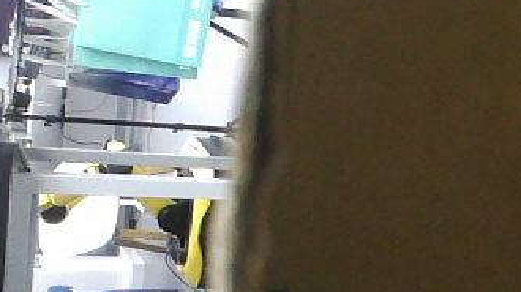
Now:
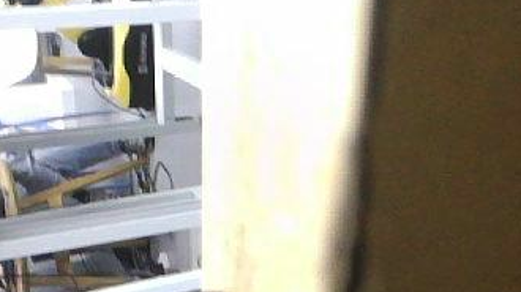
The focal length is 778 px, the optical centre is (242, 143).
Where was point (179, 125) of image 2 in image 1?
out of view
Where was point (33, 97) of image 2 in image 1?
[105, 268]
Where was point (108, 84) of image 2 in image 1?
[181, 260]
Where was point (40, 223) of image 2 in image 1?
out of view
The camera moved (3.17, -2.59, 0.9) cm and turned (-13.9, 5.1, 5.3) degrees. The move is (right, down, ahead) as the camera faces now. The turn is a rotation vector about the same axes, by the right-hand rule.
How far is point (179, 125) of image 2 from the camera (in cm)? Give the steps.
Same point in image 1: out of view, so can't triangulate
Estimated depth ≈ 320.8 cm
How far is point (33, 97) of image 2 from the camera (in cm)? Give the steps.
Same point in image 1: (105, 268)
Lens distortion: small
Without the rotation = (105, 268) rotated by (13.9, -5.1, -5.3) degrees = (38, 94)
Shift in x = 38 - 33 = 5 px, too small to triangulate
Estimated depth ≈ 387.1 cm
